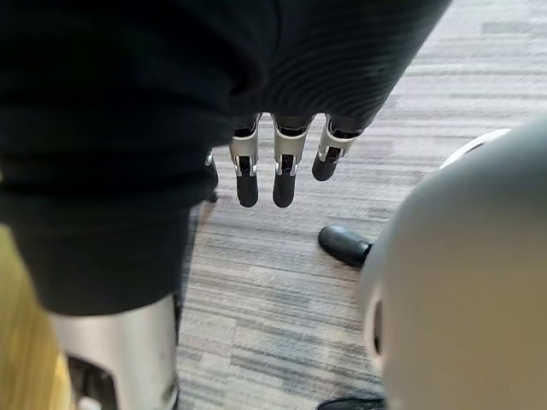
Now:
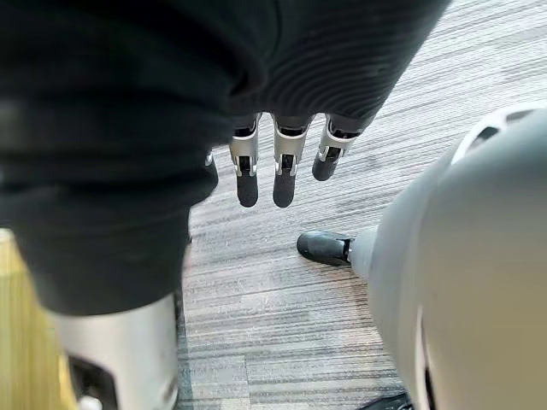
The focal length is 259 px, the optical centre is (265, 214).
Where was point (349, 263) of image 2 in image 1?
[362, 266]
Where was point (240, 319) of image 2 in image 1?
[242, 287]
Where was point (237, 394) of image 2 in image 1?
[220, 351]
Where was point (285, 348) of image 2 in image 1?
[276, 325]
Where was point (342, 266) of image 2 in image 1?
[356, 268]
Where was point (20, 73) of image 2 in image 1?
on the gripper
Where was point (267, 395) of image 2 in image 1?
[248, 361]
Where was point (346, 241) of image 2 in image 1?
[369, 246]
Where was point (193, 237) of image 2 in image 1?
[220, 196]
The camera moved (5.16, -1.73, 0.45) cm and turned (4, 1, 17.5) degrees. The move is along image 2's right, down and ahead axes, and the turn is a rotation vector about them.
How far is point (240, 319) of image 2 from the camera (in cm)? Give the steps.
Same point in image 1: (242, 287)
Lens distortion: small
With the camera's turn undone = (242, 287) rotated by (-4, -1, -17.5) degrees = (263, 311)
Parallax in x = 263 - 240 = 23 px
Pixels from centre = 263 - 265 = -2 px
Depth = (focal length × move right - pixels from centre × move ahead) / parallax = (259 × 5.16 - (-2) × 0.45) / 23 = (1336.44 - (-0.9)) / 23 = 1337.34 / 23 = 58.1 cm
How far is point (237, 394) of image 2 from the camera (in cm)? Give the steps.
Same point in image 1: (220, 351)
Lens distortion: small
With the camera's turn undone = (220, 351) rotated by (-4, -1, -17.5) degrees = (261, 383)
Parallax in x = 261 - 237 = 24 px
Pixels from centre = 261 - 265 = -4 px
Depth = (focal length × move right - pixels from centre × move ahead) / parallax = (259 × 5.16 - (-4) × 0.45) / 24 = (1336.44 - (-1.8)) / 24 = 1338.24 / 24 = 55.8 cm
